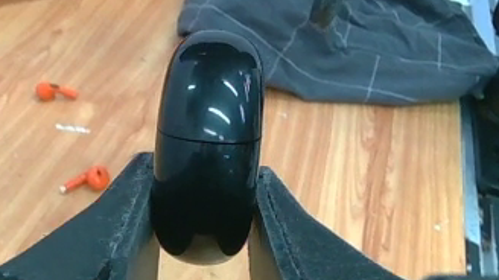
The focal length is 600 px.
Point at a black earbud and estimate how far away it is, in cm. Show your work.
Pixel: (209, 122)
Opposite edges: (197, 264), (217, 32)
Span in the image = sqrt((217 - 197)**2 + (264 - 32)**2) = 233 px
Actual span ~ 4.7 cm
Distance from the camera = focal length * actual span / span in the image = 600 * 4.7 / 233 = 12.1 cm
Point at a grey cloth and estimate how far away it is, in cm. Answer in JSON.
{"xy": [402, 46], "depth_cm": 54.4}
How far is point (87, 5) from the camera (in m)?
0.596
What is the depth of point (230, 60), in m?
0.118
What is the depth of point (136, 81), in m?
0.509
